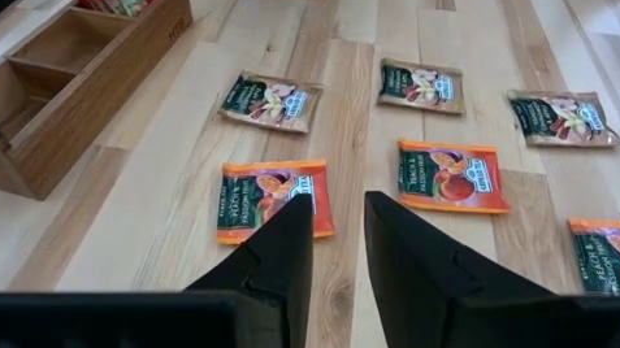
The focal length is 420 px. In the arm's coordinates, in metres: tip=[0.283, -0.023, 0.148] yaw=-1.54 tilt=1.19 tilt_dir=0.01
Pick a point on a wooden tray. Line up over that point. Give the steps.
Wooden tray: pixel (90, 43)
Where the gripper would land: below the image
Gap right in the image: about -0.202 m
Gap up in the image: about 0.275 m
Image right, in the arm's axes = (cos(yaw), sin(yaw)) = (cos(-1.54), sin(-1.54)) = (0.031, -1.000)
Image up, in the arm's axes = (-sin(yaw), cos(yaw)) = (1.000, 0.031)
Move = gap right * image right + gap up * image up = -0.202 * (0.031, -1.000) + 0.275 * (1.000, 0.031) = (0.269, 0.211) m
Target = tip + move = (0.283, -0.023) + (0.269, 0.211) = (0.552, 0.188) m
Length of the move = sqrt(0.269^2 + 0.211^2) = 0.342 m
Lined up already (within 0.02 m)? 0.342 >= 0.02, so no
